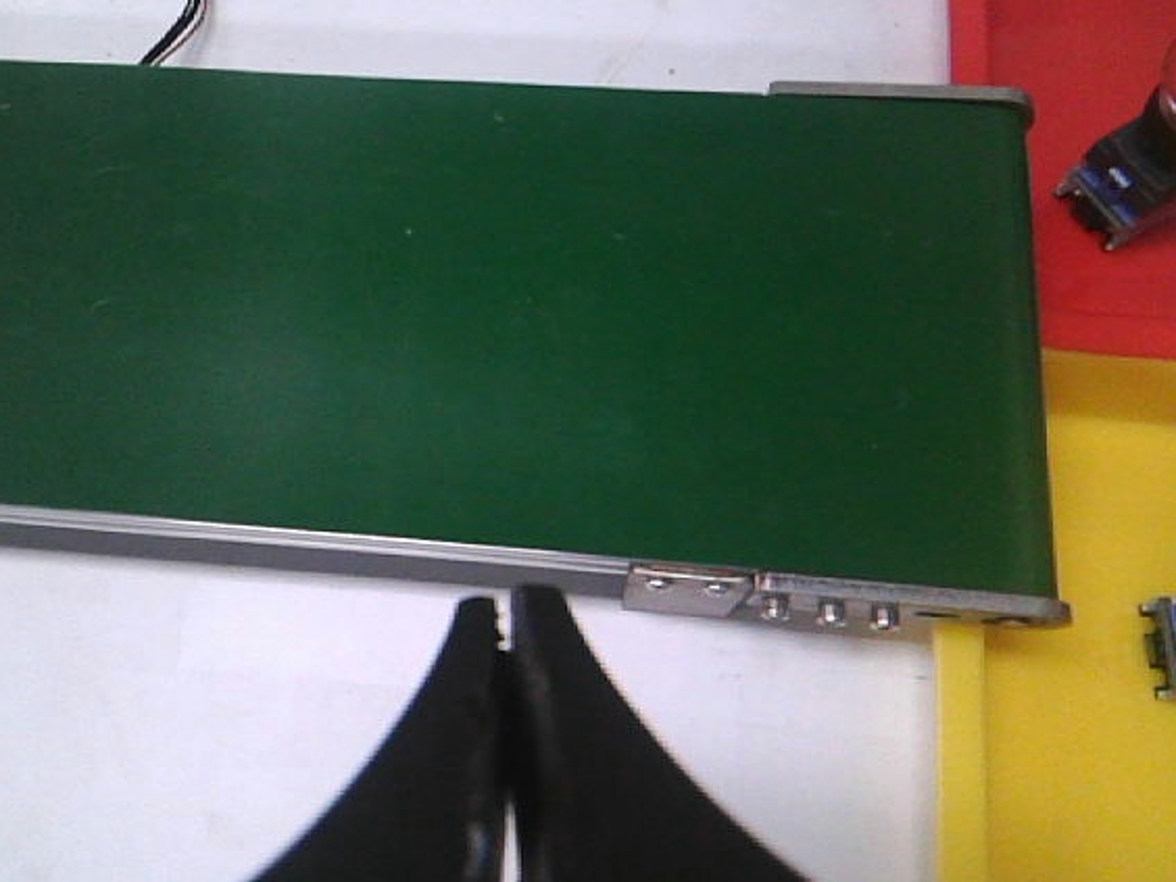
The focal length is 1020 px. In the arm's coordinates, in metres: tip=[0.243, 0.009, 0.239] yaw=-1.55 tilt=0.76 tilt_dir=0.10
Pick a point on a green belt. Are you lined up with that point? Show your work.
Green belt: pixel (430, 315)
Spot straight below the gripper: (577, 758)
Error right in the picture ≈ -0.037 m
Error up in the picture ≈ 0.125 m
Picture right, in the arm's axes = (cos(yaw), sin(yaw)) = (cos(-1.55), sin(-1.55)) = (0.021, -1.000)
Picture up, in the arm's axes = (-sin(yaw), cos(yaw)) = (1.000, 0.021)
Move = error right * picture right + error up * picture up = -0.037 * (0.021, -1.000) + 0.125 * (1.000, 0.021) = (0.124, 0.040) m
Target = tip + move = (0.243, 0.009) + (0.124, 0.040) = (0.367, 0.049) m
Distance to move = sqrt(0.124^2 + 0.040^2) = 0.130 m
Lined up (within 0.02 m)? 0.130 >= 0.02, so no
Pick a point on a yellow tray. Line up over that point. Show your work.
Yellow tray: pixel (1074, 709)
Spot straight below the gripper: (577, 758)
Error right in the picture ≈ 0.151 m
Error up in the picture ≈ 0.015 m
Picture right, in the arm's axes = (cos(yaw), sin(yaw)) = (cos(-1.55), sin(-1.55)) = (0.021, -1.000)
Picture up, in the arm's axes = (-sin(yaw), cos(yaw)) = (1.000, 0.021)
Move = error right * picture right + error up * picture up = 0.151 * (0.021, -1.000) + 0.015 * (1.000, 0.021) = (0.018, -0.151) m
Target = tip + move = (0.243, 0.009) + (0.018, -0.151) = (0.261, -0.142) m
Distance to move = sqrt(0.018^2 + (-0.151)^2) = 0.152 m
Lined up before the move (within 0.02 m)? 0.152 >= 0.02, so no
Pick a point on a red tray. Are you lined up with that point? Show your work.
Red tray: pixel (1074, 230)
Spot straight below the gripper: (577, 758)
Error right in the picture ≈ 0.186 m
Error up in the picture ≈ 0.180 m
Picture right, in the arm's axes = (cos(yaw), sin(yaw)) = (cos(-1.55), sin(-1.55)) = (0.021, -1.000)
Picture up, in the arm's axes = (-sin(yaw), cos(yaw)) = (1.000, 0.021)
Move = error right * picture right + error up * picture up = 0.186 * (0.021, -1.000) + 0.180 * (1.000, 0.021) = (0.184, -0.182) m
Target = tip + move = (0.243, 0.009) + (0.184, -0.182) = (0.427, -0.173) m
Distance to move = sqrt(0.184^2 + (-0.182)^2) = 0.259 m
Lined up (within 0.02 m)? 0.259 >= 0.02, so no
